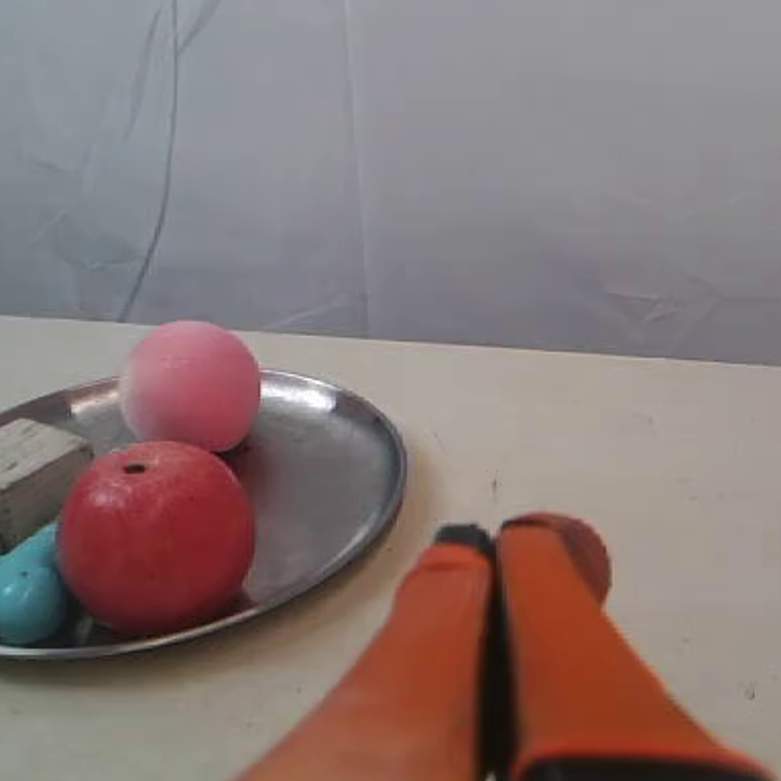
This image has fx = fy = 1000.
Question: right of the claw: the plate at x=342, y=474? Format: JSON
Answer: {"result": false}

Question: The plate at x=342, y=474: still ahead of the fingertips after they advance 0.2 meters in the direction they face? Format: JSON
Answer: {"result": true}

